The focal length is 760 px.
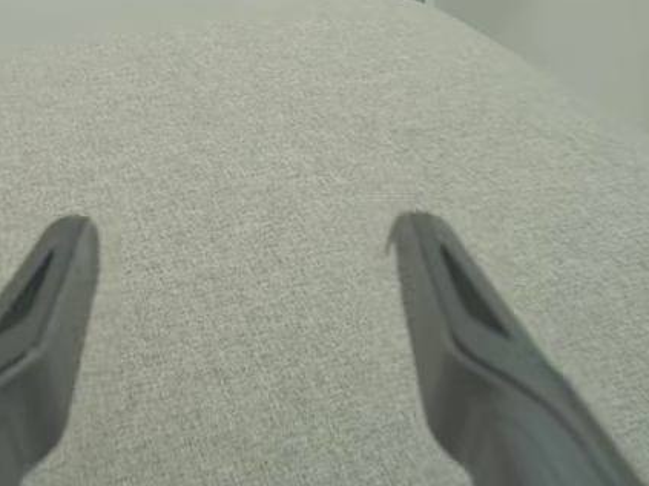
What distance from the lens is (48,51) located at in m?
0.439

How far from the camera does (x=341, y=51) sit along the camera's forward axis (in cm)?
44.4

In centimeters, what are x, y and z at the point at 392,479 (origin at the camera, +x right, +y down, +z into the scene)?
(1.8, 6.6, 22.4)

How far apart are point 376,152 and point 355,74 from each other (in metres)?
0.088

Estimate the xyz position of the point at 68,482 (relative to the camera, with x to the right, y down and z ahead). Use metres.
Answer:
(-0.071, 0.067, 0.210)

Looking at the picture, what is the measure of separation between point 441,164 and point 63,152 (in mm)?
169

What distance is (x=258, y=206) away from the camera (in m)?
0.308

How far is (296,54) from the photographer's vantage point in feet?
1.432

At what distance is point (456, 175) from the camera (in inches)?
13.27

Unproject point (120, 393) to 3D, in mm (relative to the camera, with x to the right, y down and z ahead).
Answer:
(-63, 46, 232)

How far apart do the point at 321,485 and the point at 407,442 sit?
1.15 inches

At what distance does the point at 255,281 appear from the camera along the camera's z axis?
0.275m

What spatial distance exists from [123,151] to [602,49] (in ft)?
5.247

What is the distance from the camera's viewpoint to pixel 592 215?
12.68 inches

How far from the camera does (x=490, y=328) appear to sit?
0.087 metres

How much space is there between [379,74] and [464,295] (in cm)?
34.3

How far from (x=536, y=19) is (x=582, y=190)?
1.600m

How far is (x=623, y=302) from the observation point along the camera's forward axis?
284 millimetres
